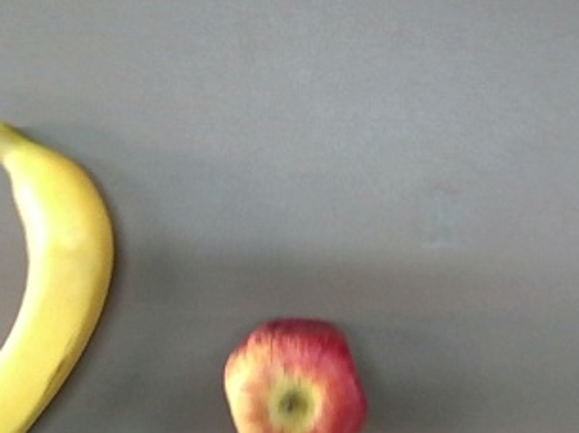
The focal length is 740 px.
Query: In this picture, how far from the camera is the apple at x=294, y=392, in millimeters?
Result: 347
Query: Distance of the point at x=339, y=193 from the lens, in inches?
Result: 15.5
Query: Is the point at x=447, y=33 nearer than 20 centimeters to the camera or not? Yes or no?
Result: no
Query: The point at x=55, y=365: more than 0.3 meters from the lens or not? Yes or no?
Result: yes
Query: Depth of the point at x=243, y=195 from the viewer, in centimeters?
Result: 39.7
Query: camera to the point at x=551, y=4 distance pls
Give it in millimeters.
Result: 380
